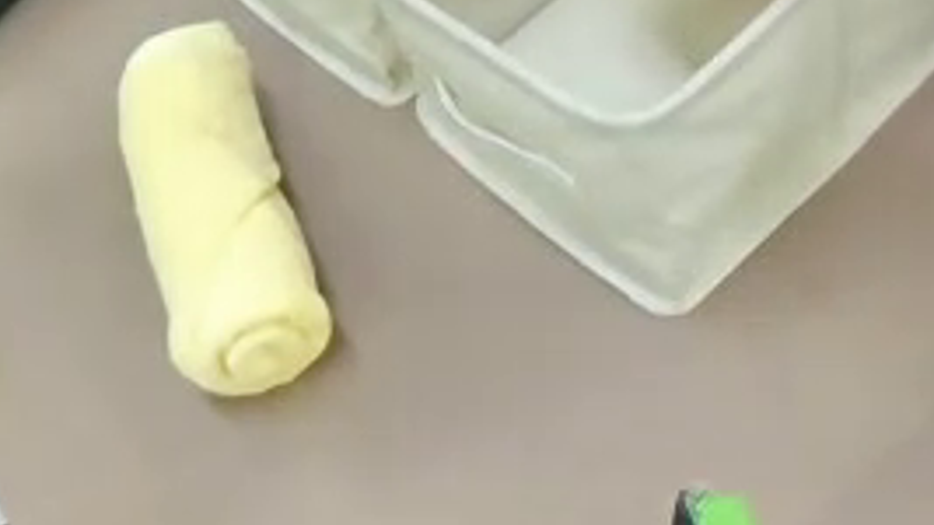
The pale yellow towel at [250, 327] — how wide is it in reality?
7.6 centimeters

